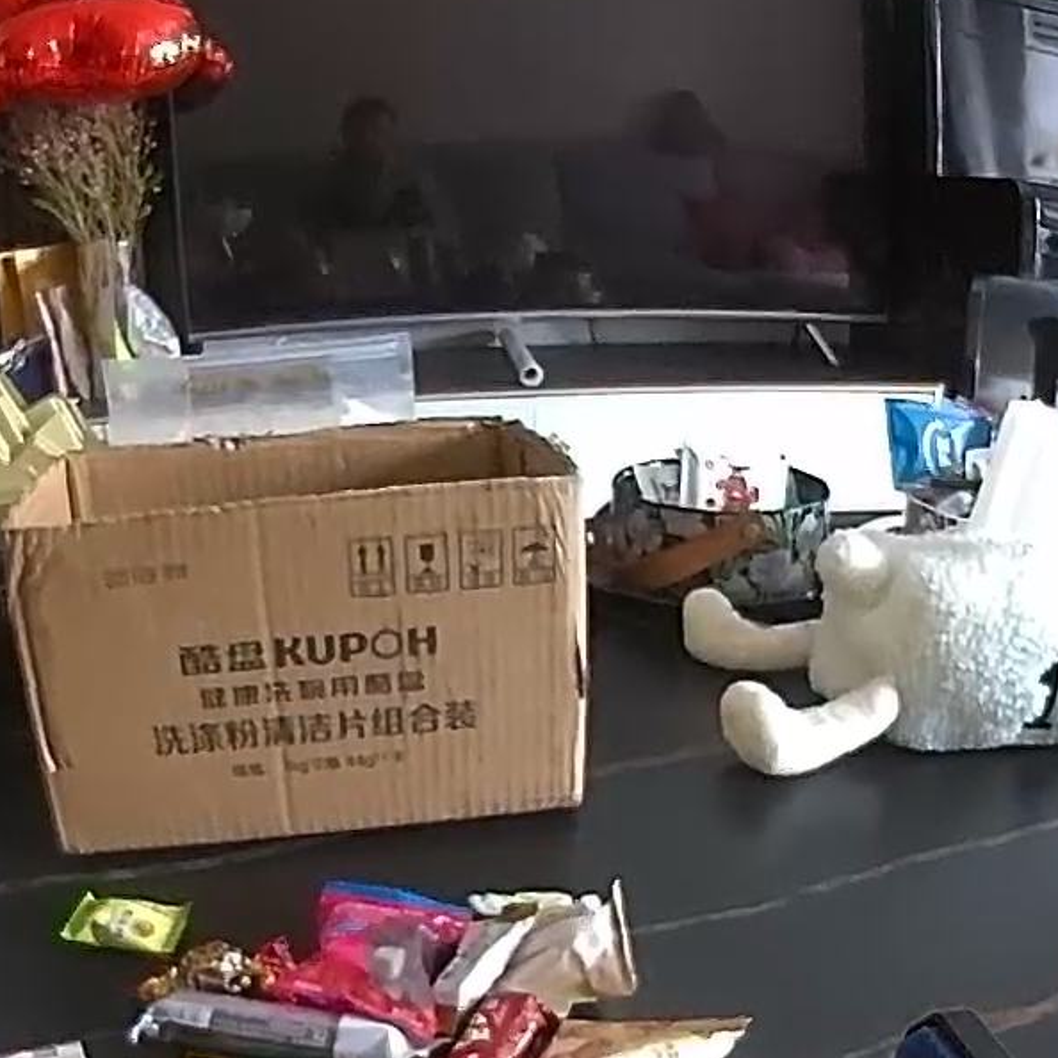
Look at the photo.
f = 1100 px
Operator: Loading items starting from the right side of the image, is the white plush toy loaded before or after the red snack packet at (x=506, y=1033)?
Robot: before
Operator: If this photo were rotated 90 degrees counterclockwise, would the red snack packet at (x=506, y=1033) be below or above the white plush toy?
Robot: below
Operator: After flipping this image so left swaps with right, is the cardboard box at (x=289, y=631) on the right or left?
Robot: right
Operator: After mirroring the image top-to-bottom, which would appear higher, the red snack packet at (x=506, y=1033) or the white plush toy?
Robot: the red snack packet
